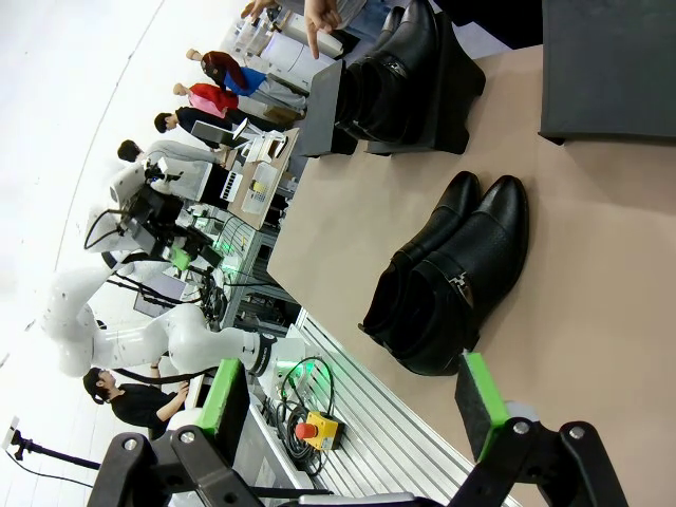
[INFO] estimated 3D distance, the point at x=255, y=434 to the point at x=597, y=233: 1105 mm
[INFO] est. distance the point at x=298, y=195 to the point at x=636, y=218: 996 mm
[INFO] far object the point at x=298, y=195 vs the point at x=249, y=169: the point at x=249, y=169
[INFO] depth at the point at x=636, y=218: 308 mm
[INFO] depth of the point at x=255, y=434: 1113 mm
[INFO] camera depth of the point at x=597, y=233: 348 mm
